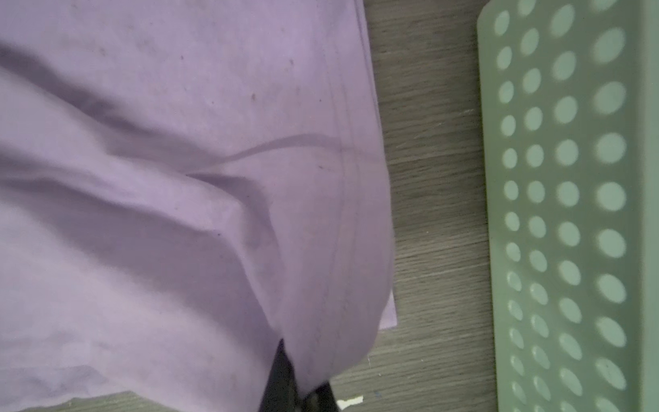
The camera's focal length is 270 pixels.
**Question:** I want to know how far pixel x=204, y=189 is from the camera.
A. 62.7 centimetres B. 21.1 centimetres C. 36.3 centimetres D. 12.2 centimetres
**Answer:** D

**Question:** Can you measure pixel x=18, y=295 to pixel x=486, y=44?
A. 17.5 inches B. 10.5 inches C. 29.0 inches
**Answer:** B

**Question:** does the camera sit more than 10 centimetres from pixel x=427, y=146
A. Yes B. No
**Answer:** A

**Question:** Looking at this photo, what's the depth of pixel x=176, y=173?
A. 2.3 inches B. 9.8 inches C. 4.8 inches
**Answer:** C

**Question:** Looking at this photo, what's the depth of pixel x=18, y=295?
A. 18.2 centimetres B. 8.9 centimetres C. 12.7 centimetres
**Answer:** C

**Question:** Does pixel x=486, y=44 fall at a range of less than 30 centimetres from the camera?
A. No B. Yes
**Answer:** B

